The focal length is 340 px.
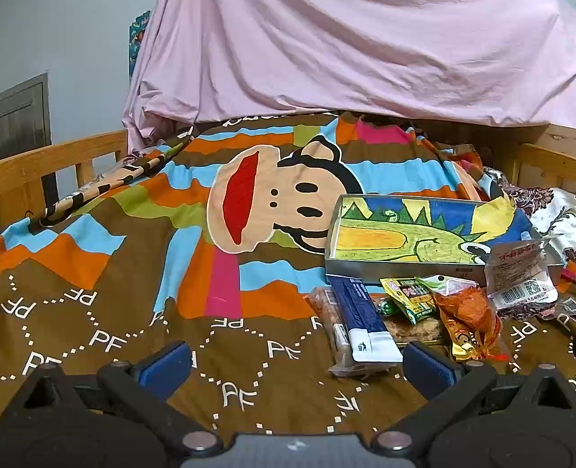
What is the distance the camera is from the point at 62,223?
43.0cm

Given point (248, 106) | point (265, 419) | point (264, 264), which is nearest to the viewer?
point (265, 419)

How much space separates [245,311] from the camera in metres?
0.35

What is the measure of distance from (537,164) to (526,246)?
1.704 ft

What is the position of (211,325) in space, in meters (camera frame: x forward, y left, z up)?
(0.313, 0.076, -0.089)

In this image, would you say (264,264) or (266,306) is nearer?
(266,306)

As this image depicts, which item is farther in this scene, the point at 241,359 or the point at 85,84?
the point at 85,84

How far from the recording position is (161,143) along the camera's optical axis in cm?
87.0

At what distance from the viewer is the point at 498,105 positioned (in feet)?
2.23

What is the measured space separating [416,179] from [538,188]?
288 mm

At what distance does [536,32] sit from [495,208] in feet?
1.82

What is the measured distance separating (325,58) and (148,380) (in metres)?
0.90

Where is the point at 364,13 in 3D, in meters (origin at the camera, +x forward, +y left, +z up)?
(0.745, -0.201, 0.608)

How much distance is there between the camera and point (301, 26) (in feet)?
2.70

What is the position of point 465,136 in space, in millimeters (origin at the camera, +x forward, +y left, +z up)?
(924, -562, 324)

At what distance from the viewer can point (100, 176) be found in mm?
641

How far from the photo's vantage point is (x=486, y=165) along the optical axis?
0.87m

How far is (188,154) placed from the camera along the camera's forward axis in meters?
0.73

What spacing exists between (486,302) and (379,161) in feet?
1.49

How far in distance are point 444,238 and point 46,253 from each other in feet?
1.89

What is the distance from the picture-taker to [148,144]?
0.88 m

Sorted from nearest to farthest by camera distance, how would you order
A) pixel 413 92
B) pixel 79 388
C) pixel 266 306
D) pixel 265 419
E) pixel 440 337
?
1. pixel 79 388
2. pixel 265 419
3. pixel 440 337
4. pixel 266 306
5. pixel 413 92
